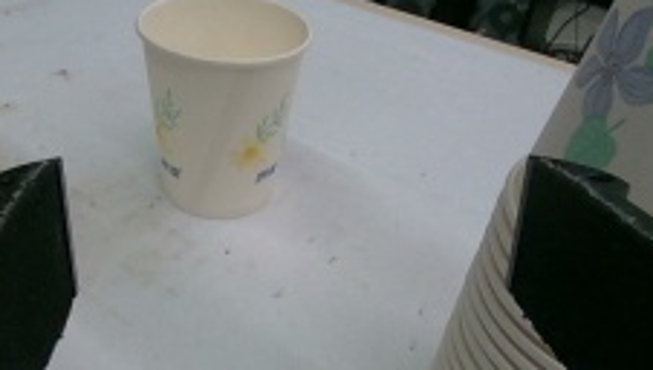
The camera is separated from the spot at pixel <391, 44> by 47.3 cm.
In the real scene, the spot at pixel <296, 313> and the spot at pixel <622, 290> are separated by 17.0 cm, point to point.
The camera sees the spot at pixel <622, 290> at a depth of 8.1 cm.
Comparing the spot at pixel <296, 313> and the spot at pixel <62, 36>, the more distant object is the spot at pixel <62, 36>.
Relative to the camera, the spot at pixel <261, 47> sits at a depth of 28.6 cm.
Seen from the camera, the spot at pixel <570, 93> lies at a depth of 13.8 cm.
